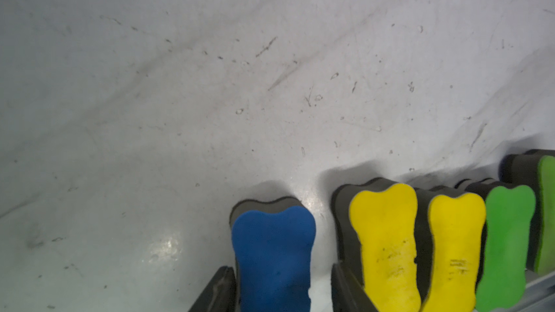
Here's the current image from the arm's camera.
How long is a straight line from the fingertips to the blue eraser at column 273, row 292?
0.8 cm
